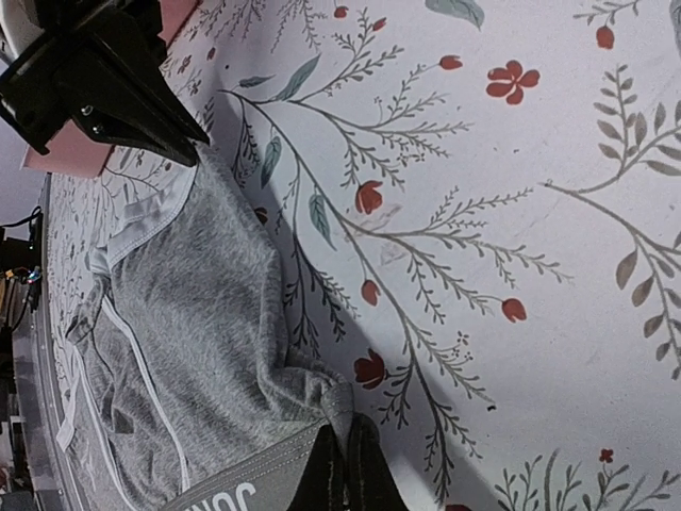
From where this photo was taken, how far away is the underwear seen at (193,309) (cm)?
14.8 cm

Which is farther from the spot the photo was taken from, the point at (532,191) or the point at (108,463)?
the point at (108,463)

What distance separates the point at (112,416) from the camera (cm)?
19.0 cm

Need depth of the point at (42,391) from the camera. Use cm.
38.2 cm

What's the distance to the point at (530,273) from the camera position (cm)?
8.6 cm

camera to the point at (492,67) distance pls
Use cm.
10.0 cm

